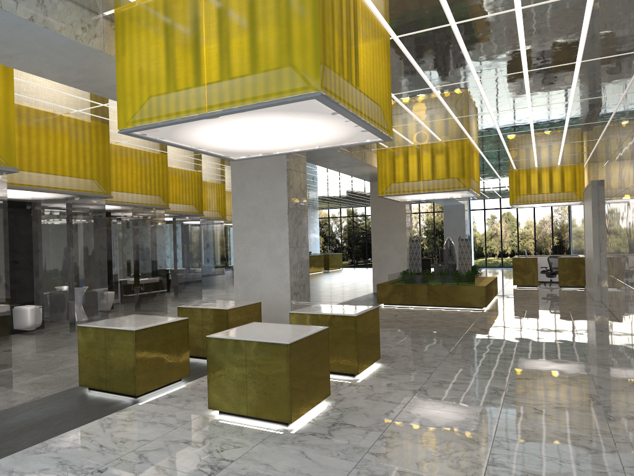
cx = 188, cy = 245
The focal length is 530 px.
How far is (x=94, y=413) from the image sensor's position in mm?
7893

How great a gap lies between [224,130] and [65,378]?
558 centimetres

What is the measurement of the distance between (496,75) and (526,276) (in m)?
18.9

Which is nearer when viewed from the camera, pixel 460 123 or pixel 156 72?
pixel 156 72

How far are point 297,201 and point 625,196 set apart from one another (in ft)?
26.6

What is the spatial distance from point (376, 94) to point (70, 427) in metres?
6.64

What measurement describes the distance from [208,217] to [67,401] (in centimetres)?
2010

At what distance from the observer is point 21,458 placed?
6233 mm

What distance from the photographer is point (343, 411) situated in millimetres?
7673

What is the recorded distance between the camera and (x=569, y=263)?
992 inches

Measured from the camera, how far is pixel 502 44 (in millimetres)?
9397

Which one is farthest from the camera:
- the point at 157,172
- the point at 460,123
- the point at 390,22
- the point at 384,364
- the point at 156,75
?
the point at 157,172

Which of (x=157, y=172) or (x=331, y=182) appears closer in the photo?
(x=157, y=172)

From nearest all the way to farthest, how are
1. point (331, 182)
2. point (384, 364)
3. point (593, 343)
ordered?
point (384, 364) → point (593, 343) → point (331, 182)

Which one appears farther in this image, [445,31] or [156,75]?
[445,31]

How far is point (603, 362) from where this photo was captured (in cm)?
1026

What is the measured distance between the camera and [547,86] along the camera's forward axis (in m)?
12.1

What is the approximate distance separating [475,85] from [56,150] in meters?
9.89

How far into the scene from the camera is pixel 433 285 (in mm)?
19074

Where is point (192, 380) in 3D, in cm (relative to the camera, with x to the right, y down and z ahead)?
(6, 246, 964)

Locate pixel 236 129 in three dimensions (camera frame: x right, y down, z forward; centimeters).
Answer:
(71, -171, 780)

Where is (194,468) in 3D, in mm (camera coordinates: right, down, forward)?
(51, 2449, 5814)

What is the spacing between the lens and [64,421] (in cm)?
755
